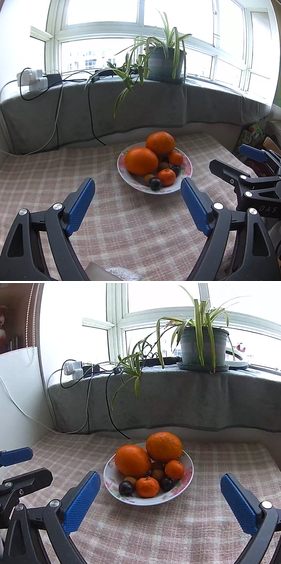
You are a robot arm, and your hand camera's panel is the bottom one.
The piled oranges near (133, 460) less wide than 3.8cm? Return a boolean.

False

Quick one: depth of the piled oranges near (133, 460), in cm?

I'd estimate 26.6cm.

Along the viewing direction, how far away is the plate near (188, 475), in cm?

Approximately 26.0cm.

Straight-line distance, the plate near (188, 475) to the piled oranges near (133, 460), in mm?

Straight line: 107mm.

